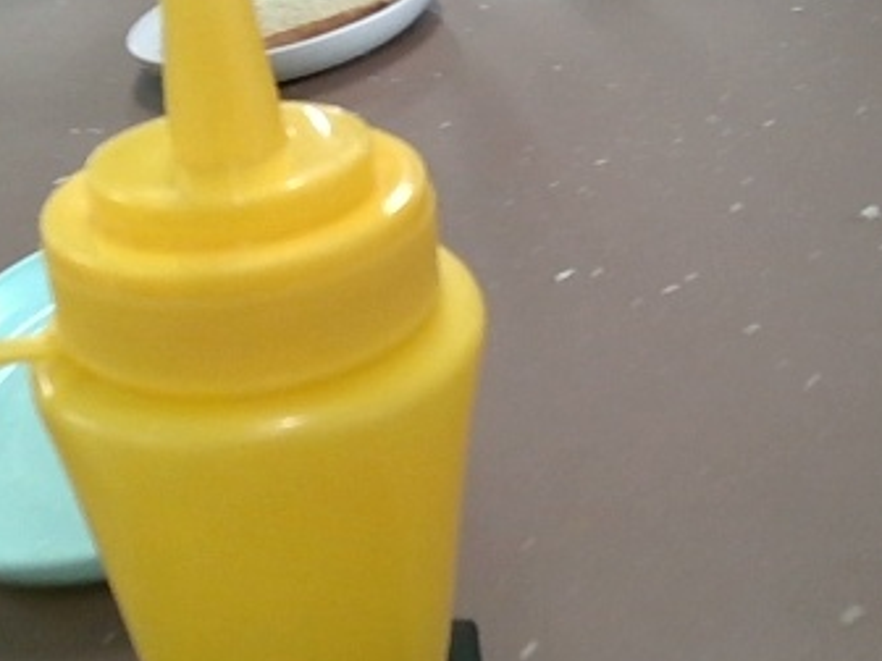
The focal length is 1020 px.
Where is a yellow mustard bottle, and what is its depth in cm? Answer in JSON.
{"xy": [258, 379], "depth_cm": 8.3}
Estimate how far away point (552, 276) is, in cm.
36.5
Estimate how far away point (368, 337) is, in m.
0.085
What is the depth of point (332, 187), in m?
0.081
